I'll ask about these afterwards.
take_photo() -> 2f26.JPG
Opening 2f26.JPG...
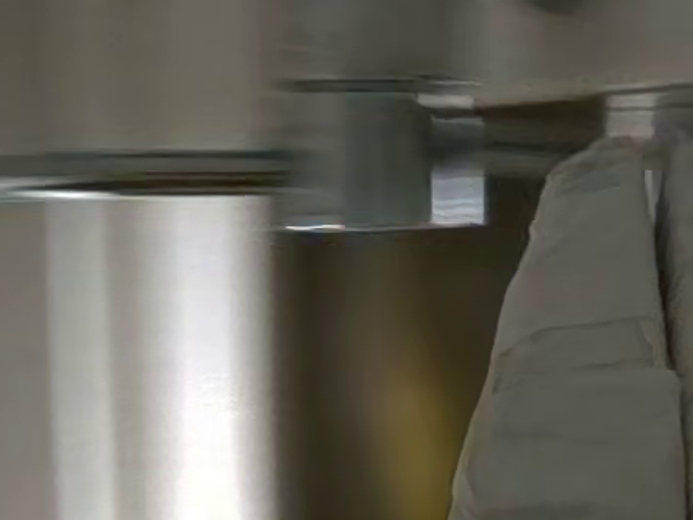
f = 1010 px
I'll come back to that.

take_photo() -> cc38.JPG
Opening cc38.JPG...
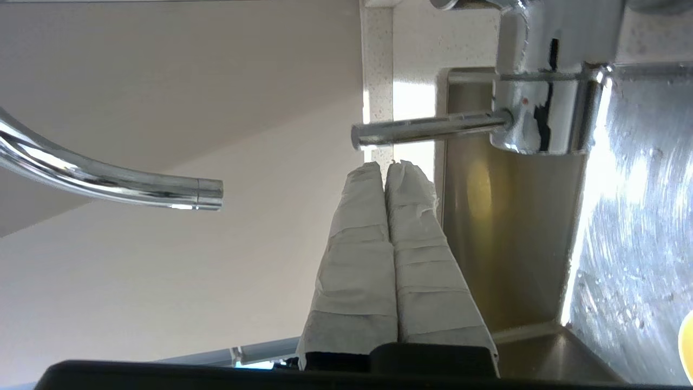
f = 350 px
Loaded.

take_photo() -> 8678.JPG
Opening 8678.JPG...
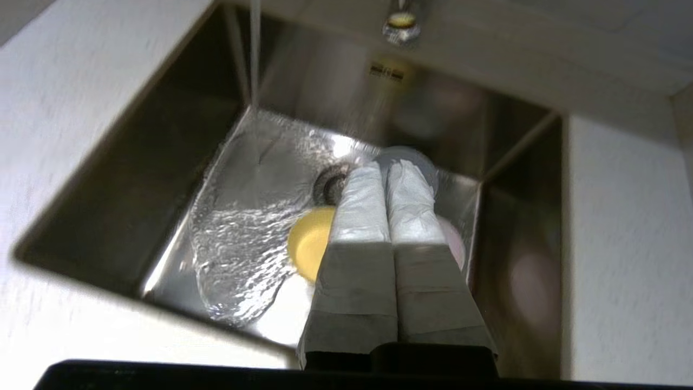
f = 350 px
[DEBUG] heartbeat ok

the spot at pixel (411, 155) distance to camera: 24.0 inches
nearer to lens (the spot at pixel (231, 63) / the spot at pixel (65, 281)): the spot at pixel (65, 281)
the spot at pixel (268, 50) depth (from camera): 21.6 inches
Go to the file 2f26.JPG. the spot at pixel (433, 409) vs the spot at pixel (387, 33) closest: the spot at pixel (387, 33)
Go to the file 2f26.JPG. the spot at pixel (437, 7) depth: 8.6 inches
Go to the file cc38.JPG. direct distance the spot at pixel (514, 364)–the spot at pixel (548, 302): 4.3 inches
